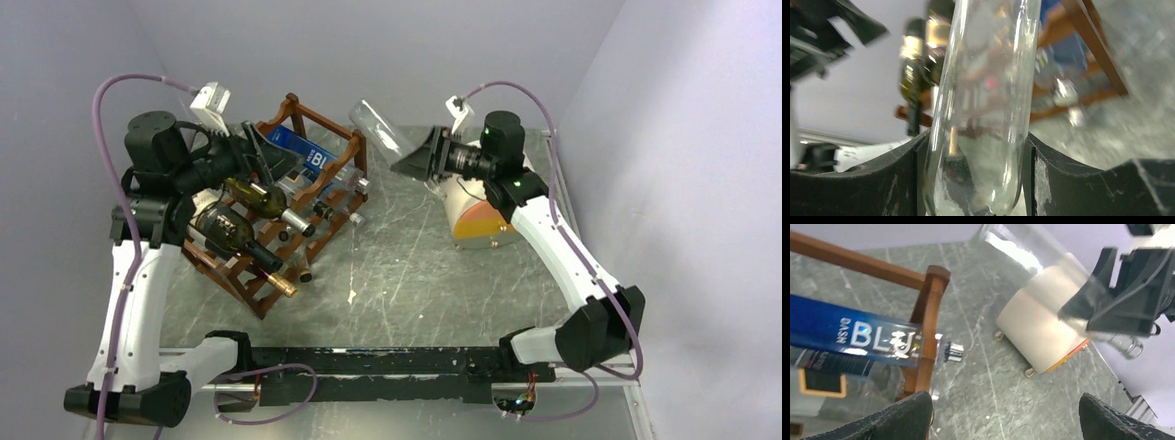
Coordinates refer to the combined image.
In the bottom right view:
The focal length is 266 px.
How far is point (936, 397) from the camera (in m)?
0.545
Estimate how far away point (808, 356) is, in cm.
31.0
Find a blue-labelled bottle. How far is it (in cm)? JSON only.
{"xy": [829, 328], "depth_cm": 31.3}
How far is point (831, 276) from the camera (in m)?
0.543
